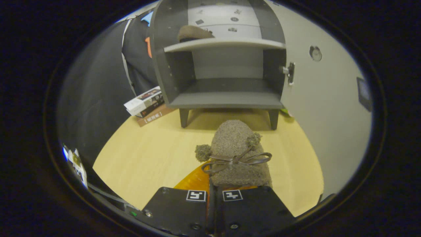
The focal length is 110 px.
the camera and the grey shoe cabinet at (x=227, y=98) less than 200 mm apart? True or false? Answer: False.
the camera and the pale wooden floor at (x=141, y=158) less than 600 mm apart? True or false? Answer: True.
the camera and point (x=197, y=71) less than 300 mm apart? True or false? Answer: False.
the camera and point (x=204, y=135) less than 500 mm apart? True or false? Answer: True.
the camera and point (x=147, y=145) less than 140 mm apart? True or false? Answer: False.
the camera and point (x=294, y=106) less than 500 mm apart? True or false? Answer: True.
